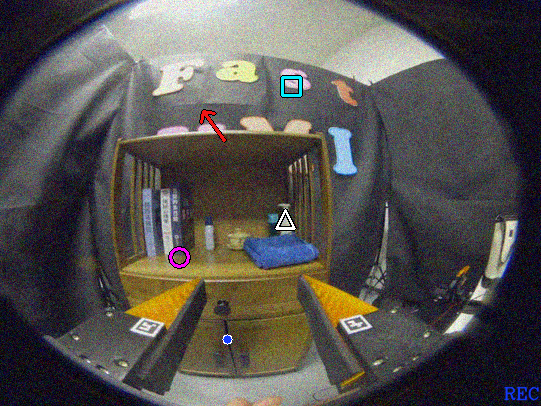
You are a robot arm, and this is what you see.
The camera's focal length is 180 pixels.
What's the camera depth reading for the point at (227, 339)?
356 mm.
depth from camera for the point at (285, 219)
684 mm.
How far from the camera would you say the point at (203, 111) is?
715 mm.
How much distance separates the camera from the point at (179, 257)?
510 mm.
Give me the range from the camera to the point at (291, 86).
841 mm.
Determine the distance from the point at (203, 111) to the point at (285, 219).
666 mm.
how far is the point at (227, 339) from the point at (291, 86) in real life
1303 mm.
